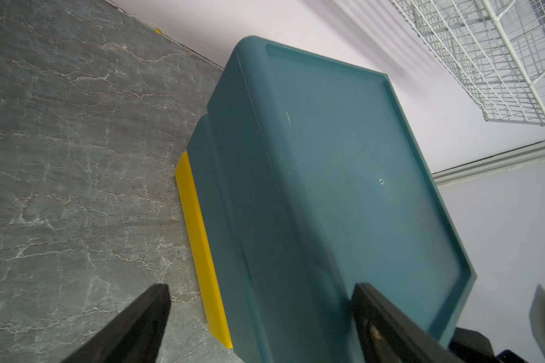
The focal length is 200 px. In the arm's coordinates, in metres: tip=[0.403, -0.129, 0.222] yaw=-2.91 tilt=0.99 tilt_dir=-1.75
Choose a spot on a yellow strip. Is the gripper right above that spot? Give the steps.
Yellow strip: at (219, 319)
Where the gripper would land: (171, 280)
Offset right in the picture ≈ 0.040 m
Offset up in the picture ≈ -0.034 m
Picture right, in the arm's axes = (cos(yaw), sin(yaw)) = (cos(-2.91), sin(-2.91)) = (-0.973, -0.230)
Picture up, in the arm's axes = (-sin(yaw), cos(yaw)) = (0.230, -0.973)
Move = offset right × picture right + offset up × picture up = 0.040 × (-0.973, -0.230) + (-0.034) × (0.230, -0.973) = (-0.047, 0.024) m
Target = tip + move = (0.403, -0.129) + (-0.047, 0.024) = (0.356, -0.105) m
Length of the move = √((-0.047)² + 0.024²) = 0.053 m
Lined up (within 0.02 m)? 0.053 ≥ 0.02, so no
